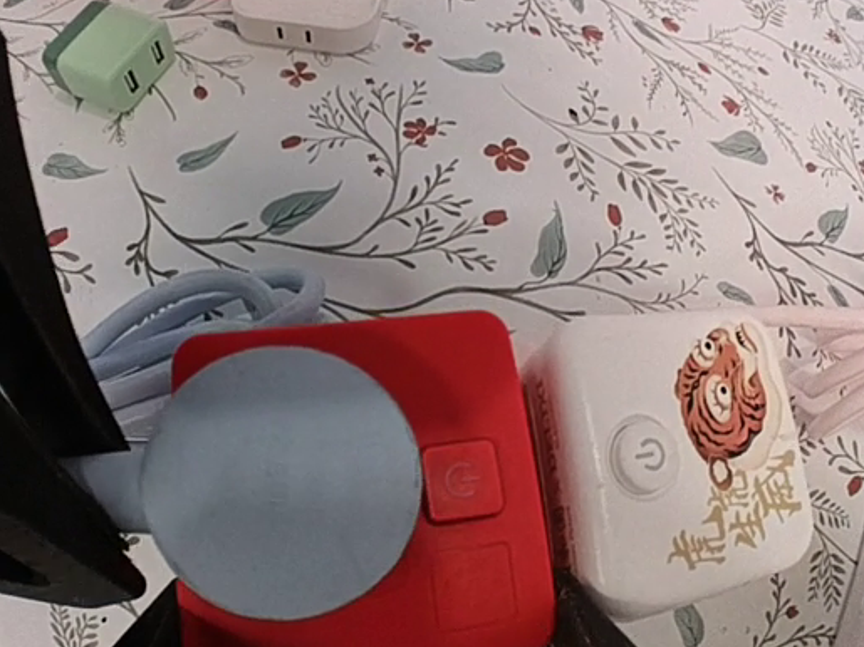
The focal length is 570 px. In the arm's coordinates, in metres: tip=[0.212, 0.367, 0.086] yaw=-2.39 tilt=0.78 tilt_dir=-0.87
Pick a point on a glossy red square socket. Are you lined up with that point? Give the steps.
Glossy red square socket: pixel (465, 599)
Spot straight below the gripper: (368, 605)
Error right in the picture ≈ 0.014 m
Error up in the picture ≈ 0.003 m
Picture right, in the arm's axes = (cos(yaw), sin(yaw)) = (cos(-2.39), sin(-2.39)) = (-0.731, -0.683)
Picture up, in the arm's axes = (-sin(yaw), cos(yaw)) = (0.683, -0.731)
Move = error right × picture right + error up × picture up = 0.014 × (-0.731, -0.683) + 0.003 × (0.683, -0.731) = (-0.008, -0.012) m
New position = tip + move = (0.212, 0.367) + (-0.008, -0.012) = (0.204, 0.355) m
Length of the move = √((-0.008)² + (-0.012)²) = 0.014 m
Lined up (within 0.02 m)? 0.014 < 0.02, so yes
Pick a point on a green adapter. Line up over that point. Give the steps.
Green adapter: pixel (108, 57)
Spot straight below the gripper: (368, 605)
Error right in the picture ≈ -0.097 m
Error up in the picture ≈ 0.185 m
Picture right, in the arm's axes = (cos(yaw), sin(yaw)) = (cos(-2.39), sin(-2.39)) = (-0.731, -0.683)
Picture up, in the arm's axes = (-sin(yaw), cos(yaw)) = (0.683, -0.731)
Move = error right × picture right + error up × picture up = -0.097 × (-0.731, -0.683) + 0.185 × (0.683, -0.731) = (0.197, -0.069) m
New position = tip + move = (0.212, 0.367) + (0.197, -0.069) = (0.409, 0.298) m
Length of the move = √(0.197² + (-0.069)²) = 0.209 m
Lined up before moving (within 0.02 m)? 0.209 ≥ 0.02, so no
